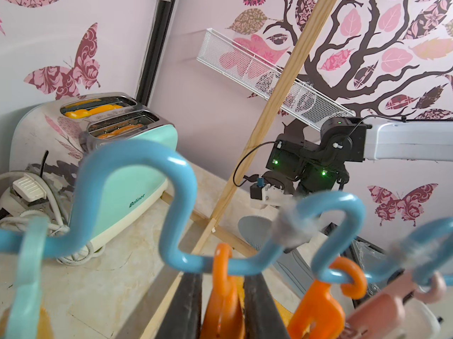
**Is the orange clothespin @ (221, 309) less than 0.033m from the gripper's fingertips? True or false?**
True

